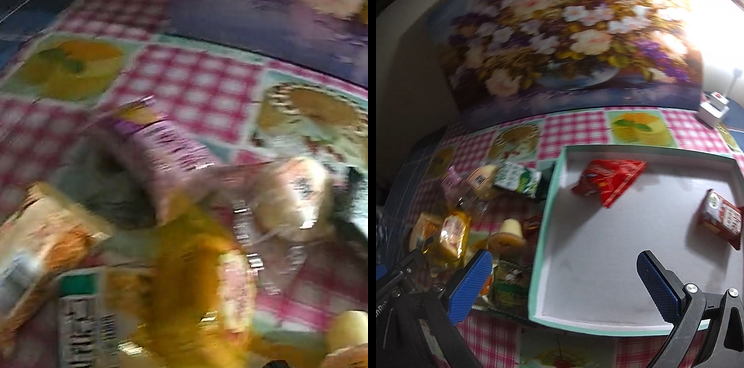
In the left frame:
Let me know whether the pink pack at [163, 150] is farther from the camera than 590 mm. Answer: No
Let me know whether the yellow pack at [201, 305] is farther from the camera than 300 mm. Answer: No
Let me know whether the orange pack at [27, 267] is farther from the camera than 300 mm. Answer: No
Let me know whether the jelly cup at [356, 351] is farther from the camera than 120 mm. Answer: Yes
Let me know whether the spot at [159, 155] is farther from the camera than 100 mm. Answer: Yes
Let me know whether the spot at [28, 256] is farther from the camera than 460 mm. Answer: No
